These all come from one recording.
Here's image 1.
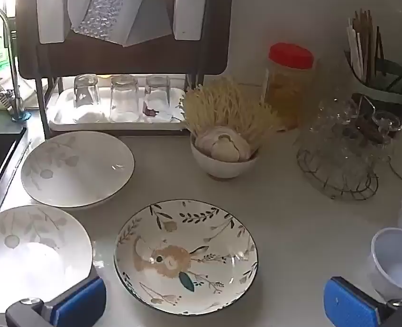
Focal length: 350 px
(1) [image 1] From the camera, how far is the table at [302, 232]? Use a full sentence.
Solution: The table at [302, 232] appears at a camera distance of 52.8 centimetres.
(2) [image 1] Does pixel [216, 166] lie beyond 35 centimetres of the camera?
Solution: Yes.
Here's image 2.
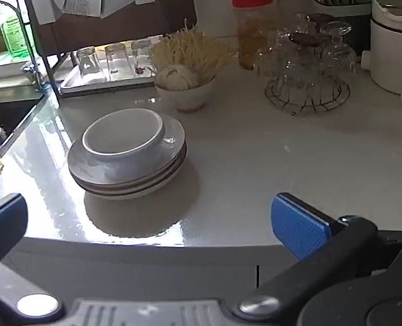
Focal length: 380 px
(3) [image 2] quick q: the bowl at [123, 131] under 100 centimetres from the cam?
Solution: Yes.
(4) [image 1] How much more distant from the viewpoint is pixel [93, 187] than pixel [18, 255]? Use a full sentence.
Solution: How much farther pixel [93, 187] is than pixel [18, 255] from the camera: 11.8 centimetres.
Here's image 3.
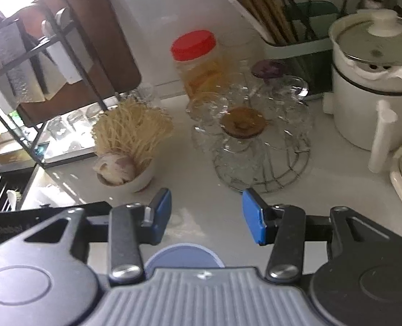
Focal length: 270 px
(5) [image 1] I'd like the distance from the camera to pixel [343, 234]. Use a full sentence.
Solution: As far as I can tell, pixel [343, 234] is 53.3 centimetres from the camera.
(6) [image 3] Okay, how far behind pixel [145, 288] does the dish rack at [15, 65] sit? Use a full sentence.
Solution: The offset in depth of the dish rack at [15, 65] relative to pixel [145, 288] is 36.4 centimetres.
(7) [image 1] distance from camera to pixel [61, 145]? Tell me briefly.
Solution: The camera is separated from pixel [61, 145] by 59.5 centimetres.
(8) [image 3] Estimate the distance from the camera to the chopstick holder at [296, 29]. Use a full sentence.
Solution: The camera sees the chopstick holder at [296, 29] at a depth of 43.9 centimetres.
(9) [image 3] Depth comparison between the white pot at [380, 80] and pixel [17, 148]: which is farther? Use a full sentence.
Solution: Given the white pot at [380, 80] and pixel [17, 148], the farther one from the lens is pixel [17, 148].
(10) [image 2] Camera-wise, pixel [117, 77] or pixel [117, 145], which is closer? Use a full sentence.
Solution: Measured from the camera, the closer of pixel [117, 77] and pixel [117, 145] is pixel [117, 145].
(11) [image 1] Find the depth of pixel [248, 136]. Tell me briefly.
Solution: From the lens, pixel [248, 136] is about 56.8 centimetres away.
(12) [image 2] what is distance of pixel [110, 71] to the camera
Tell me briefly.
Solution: Pixel [110, 71] lies at roughly 87.8 centimetres from the camera.
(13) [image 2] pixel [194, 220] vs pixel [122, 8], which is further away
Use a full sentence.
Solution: Of pixel [194, 220] and pixel [122, 8], the more remote from the camera is pixel [122, 8].
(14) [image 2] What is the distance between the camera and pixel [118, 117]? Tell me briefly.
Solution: The distance from the camera to pixel [118, 117] is 59.9 centimetres.
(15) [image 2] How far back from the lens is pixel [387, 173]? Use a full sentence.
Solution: From where the picture was taken, pixel [387, 173] is about 51.1 centimetres away.
